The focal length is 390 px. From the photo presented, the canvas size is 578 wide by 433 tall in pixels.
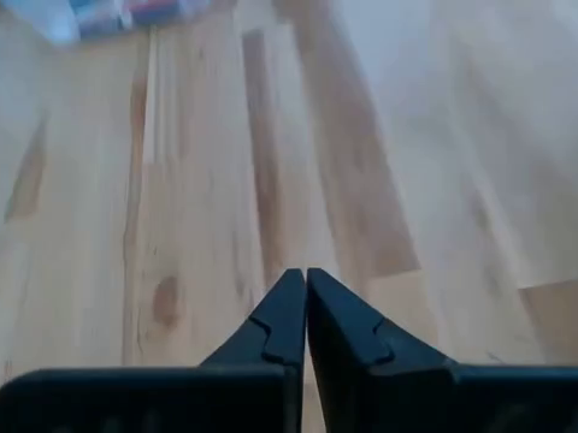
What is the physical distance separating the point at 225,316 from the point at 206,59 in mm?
220

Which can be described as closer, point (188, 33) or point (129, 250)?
point (129, 250)

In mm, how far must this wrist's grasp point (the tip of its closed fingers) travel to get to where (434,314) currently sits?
123

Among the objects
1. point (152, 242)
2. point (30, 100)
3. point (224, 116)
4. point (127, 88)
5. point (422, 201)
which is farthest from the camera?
point (30, 100)

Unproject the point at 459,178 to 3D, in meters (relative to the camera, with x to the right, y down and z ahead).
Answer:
(0.100, -0.022, 0.234)

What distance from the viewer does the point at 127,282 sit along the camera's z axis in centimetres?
25.4

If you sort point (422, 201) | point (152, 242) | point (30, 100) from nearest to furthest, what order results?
point (422, 201) → point (152, 242) → point (30, 100)

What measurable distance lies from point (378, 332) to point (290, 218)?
0.180 m

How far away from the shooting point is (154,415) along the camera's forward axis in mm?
36

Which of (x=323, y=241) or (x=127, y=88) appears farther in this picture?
(x=127, y=88)

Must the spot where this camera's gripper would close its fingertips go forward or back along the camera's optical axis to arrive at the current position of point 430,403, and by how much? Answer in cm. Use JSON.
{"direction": "back", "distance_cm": 7.0}

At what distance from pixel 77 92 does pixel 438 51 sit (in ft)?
1.019

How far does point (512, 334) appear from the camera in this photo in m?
0.193

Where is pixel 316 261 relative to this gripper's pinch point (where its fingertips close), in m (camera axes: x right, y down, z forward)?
(0.010, 0.008, 0.122)

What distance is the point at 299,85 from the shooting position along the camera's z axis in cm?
29.3

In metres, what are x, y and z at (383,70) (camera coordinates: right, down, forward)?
(0.067, -0.105, 0.281)

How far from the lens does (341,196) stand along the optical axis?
246mm

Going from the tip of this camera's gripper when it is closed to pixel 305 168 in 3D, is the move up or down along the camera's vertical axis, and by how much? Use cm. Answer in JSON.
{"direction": "up", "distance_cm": 5.0}

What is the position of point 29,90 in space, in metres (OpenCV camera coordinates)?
(-0.256, -0.124, 0.370)

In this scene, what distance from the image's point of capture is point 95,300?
25.3 centimetres

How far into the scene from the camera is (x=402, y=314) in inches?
8.21

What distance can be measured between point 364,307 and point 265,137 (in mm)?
215

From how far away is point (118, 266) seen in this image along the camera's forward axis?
0.855 ft

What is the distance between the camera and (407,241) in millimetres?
225

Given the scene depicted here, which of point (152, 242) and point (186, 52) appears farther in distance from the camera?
point (186, 52)

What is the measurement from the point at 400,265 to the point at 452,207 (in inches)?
1.79

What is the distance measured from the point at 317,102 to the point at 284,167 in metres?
0.057
